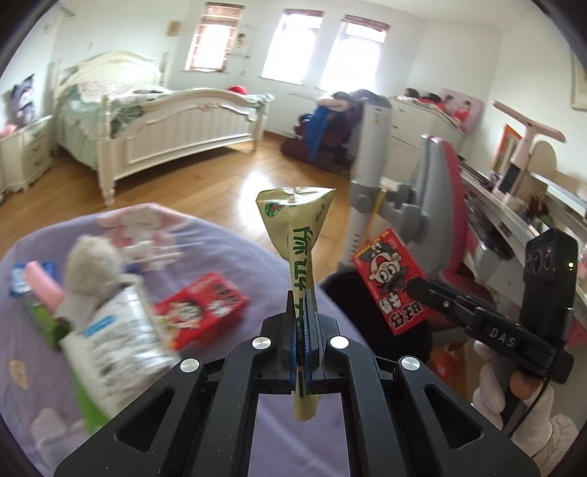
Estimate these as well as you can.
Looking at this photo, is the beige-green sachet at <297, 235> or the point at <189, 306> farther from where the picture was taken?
It would be the point at <189, 306>.

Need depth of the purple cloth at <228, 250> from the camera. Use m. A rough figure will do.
Roughly 0.28 m.

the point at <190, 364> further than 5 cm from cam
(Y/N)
Y.

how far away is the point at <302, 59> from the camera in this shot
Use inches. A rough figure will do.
It's roughly 101 in from the lens.

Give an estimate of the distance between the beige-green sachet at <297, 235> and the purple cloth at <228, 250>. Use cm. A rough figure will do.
Estimated: 19 cm.

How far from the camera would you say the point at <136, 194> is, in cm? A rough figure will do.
The camera is 125 cm from the point at <136, 194>.

